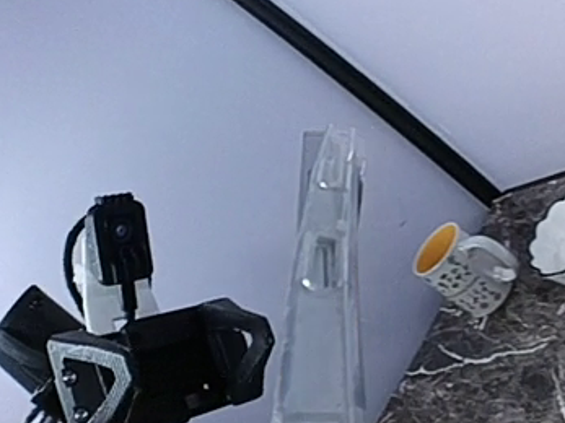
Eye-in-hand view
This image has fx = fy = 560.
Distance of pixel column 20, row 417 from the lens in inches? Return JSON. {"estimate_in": 27.5}
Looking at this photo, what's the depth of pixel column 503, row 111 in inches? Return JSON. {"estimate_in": 31.3}
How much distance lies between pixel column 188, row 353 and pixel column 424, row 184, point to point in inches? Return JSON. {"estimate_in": 28.4}
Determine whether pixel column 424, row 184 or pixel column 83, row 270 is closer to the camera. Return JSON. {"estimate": "pixel column 83, row 270"}
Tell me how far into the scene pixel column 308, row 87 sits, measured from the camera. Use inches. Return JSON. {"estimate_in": 36.6}
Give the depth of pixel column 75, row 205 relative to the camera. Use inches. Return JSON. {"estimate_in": 30.6}
